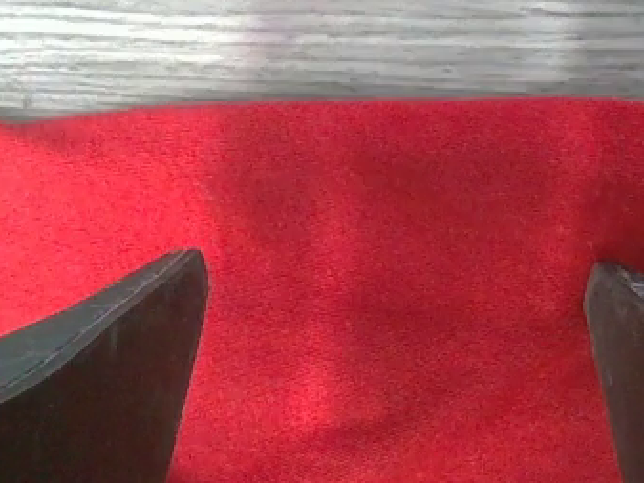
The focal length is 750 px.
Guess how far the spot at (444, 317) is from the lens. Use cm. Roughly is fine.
16 cm
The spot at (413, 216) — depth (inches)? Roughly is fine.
6 in
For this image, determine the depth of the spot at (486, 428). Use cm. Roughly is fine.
16 cm
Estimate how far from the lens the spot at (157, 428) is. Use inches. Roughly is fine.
5 in
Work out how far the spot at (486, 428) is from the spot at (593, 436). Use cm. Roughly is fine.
2 cm
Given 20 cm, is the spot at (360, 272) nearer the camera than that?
Yep
